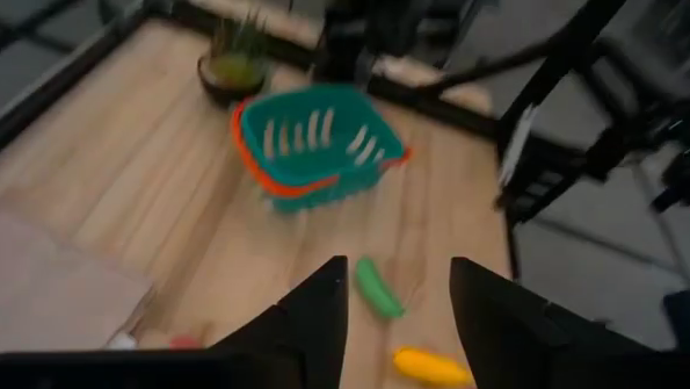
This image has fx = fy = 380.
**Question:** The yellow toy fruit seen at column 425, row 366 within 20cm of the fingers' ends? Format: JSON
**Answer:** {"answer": false}

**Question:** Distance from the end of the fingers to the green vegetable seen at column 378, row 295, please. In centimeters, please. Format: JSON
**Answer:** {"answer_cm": 37.9}

